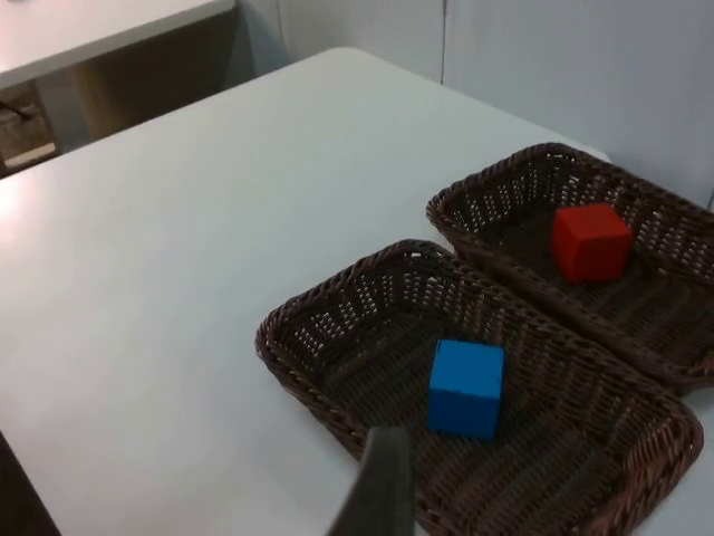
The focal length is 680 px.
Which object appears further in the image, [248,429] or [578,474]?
[248,429]

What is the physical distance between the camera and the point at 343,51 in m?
1.073

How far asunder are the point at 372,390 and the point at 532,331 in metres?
0.135

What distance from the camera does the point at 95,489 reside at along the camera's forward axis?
1.667ft

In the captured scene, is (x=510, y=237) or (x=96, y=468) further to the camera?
(x=510, y=237)

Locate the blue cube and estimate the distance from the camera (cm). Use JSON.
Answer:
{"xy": [464, 388], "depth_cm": 48.3}

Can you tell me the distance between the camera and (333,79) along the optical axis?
100.1 centimetres

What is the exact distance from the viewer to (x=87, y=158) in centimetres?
86.5

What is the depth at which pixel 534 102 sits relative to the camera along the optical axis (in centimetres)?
86.0

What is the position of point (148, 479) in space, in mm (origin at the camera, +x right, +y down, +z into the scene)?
(-154, 144, 513)

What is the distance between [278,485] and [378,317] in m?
0.173

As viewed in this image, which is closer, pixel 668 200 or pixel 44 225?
pixel 668 200

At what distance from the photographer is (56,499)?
503 mm

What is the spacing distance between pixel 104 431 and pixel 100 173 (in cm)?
40.1

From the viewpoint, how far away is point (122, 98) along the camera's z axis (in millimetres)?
1745

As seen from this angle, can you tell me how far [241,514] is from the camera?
0.488 meters

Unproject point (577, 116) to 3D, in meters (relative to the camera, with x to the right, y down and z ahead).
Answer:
(0.267, -0.205, 0.823)

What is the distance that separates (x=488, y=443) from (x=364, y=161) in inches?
16.93

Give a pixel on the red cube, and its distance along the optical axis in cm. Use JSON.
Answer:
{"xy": [590, 240], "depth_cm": 58.8}
